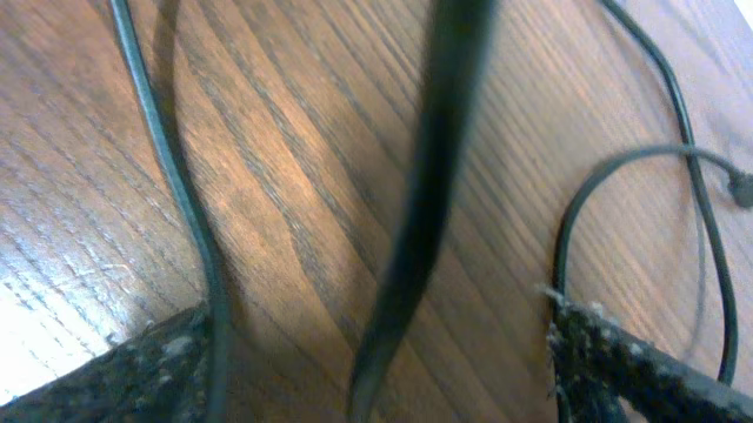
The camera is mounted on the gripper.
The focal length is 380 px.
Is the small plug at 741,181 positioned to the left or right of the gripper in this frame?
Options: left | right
right
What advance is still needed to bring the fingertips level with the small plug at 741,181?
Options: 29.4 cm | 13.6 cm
13.6 cm
